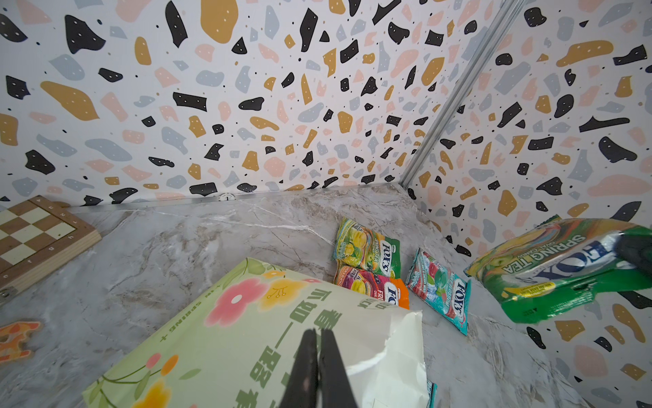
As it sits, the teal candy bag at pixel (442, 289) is 0.035 metres tall.
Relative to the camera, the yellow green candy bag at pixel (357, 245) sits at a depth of 0.510 metres.
